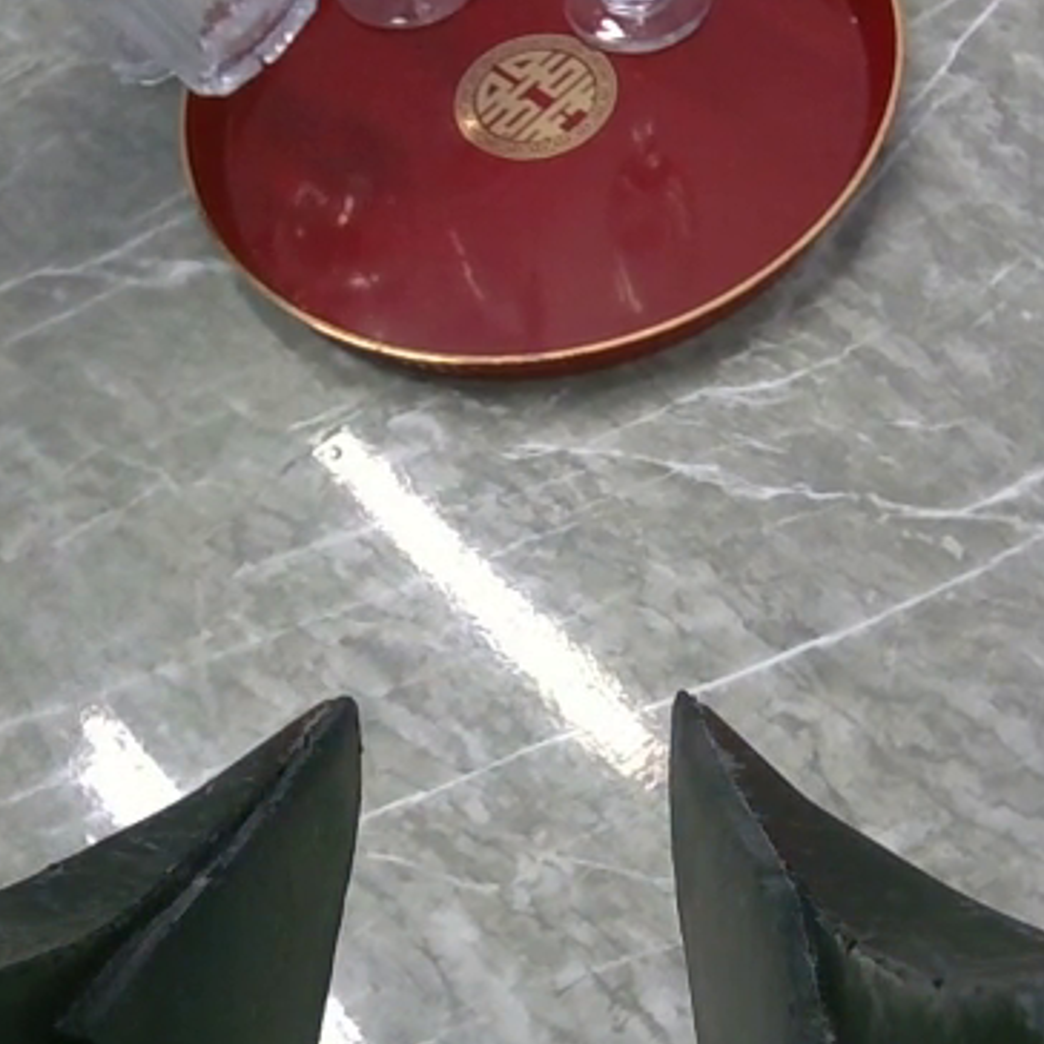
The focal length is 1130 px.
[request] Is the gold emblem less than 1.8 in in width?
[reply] no
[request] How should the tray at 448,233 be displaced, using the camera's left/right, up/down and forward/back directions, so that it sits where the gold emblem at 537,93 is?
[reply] 1 in to the right, 3 in up, 1 in forward
